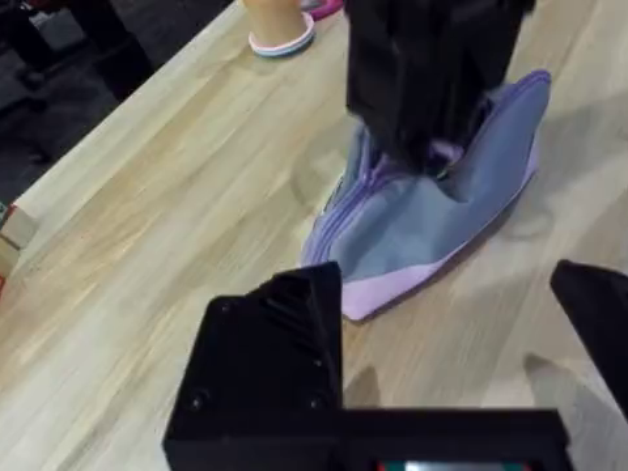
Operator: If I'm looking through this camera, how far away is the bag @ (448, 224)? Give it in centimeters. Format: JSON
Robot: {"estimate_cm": 30.3}
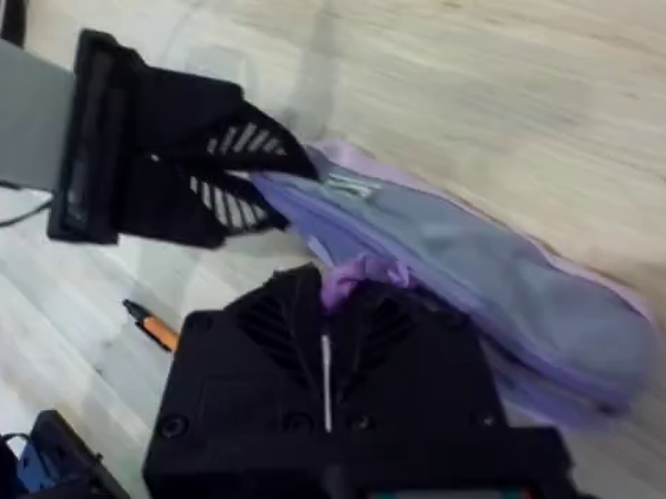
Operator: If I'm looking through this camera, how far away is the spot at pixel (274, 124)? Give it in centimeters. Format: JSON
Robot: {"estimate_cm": 26.8}
